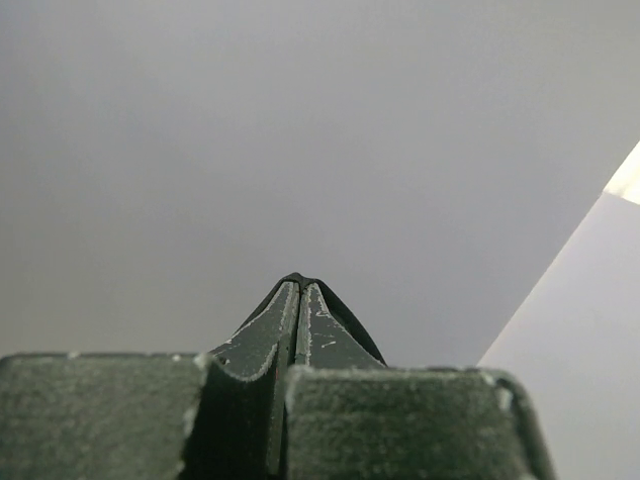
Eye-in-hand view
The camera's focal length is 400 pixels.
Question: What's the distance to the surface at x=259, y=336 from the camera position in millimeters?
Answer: 91 millimeters

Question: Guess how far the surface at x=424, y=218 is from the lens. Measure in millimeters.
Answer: 806 millimeters

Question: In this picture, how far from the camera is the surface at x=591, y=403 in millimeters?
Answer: 799 millimeters

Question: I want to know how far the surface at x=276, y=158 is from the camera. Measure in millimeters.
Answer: 660 millimeters

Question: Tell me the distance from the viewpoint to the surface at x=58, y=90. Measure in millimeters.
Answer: 527 millimeters

